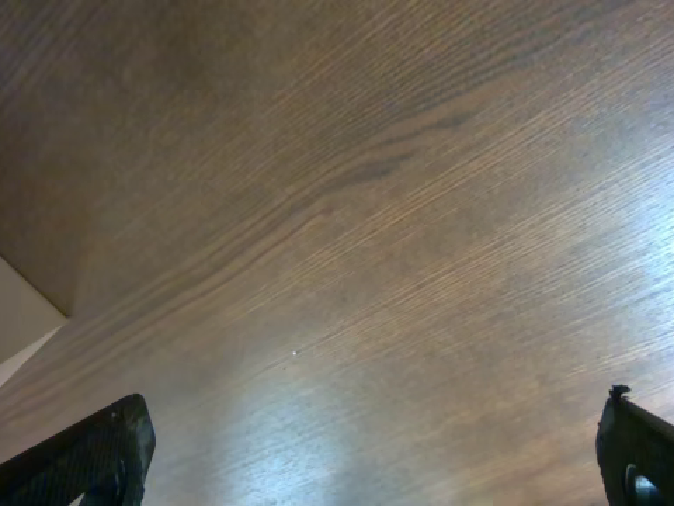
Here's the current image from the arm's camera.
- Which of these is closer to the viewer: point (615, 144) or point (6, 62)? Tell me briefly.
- Comparing how far point (615, 144) and point (6, 62) are from the camera, the nearer is point (615, 144).
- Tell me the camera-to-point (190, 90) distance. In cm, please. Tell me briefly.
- In camera coordinates, point (190, 90) has a depth of 27.9 cm.
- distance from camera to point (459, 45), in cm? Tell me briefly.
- Along the camera's viewing axis, point (459, 45) is 23.5 cm out.
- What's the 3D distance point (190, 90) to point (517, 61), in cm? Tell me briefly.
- distance from point (190, 90) to point (517, 61) is roughly 18.8 cm
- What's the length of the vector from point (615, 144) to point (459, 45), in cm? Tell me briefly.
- The estimated distance from point (459, 45) to point (615, 144) is 10.0 cm.
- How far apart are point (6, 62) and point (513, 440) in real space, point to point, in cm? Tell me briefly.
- In the real scene, point (6, 62) and point (513, 440) are separated by 42.2 cm, point to point.
